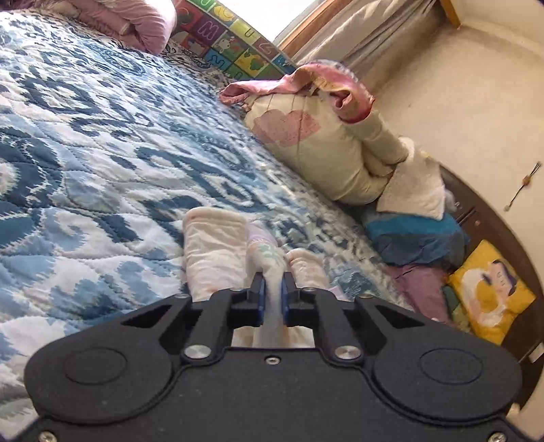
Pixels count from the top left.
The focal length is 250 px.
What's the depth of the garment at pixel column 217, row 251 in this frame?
19.3 cm
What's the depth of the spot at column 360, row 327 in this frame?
8.3 cm
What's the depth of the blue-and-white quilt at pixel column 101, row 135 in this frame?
21.9 cm
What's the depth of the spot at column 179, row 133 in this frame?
38.6 cm
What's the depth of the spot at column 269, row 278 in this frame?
13.9 cm
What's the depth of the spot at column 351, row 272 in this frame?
49.1 cm
